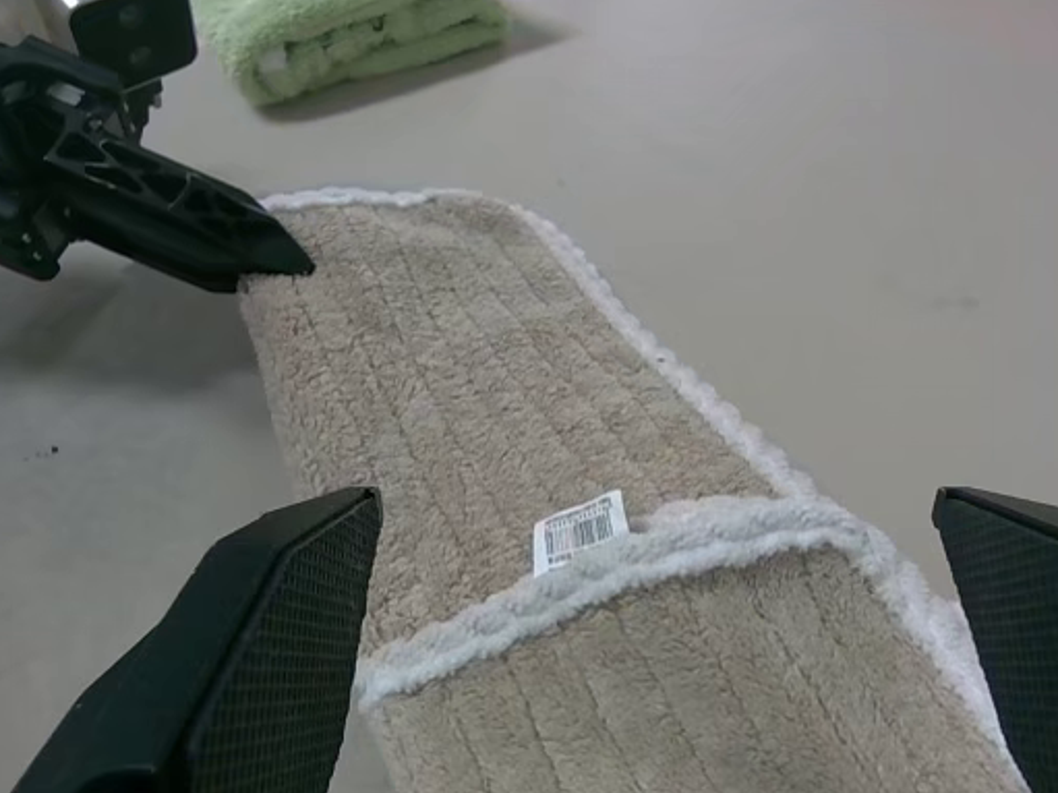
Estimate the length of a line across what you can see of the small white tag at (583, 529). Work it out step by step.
Actual size: about 2.2 cm
Edges: (533, 550), (623, 513)
Size in pixels = sqrt((623 - 533)^2 + (550 - 513)^2) = 97 px
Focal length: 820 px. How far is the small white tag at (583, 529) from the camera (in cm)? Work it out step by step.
Distance = focal length * actual size / size in pixels = 820 * 2.2 / 97 = 18.6 cm
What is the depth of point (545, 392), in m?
0.222
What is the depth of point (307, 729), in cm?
7.5
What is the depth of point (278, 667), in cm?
6.9
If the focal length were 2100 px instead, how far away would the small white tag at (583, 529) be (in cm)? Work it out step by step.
Distance = focal length * actual size / size in pixels = 2100 * 2.2 / 97 = 47.6 cm
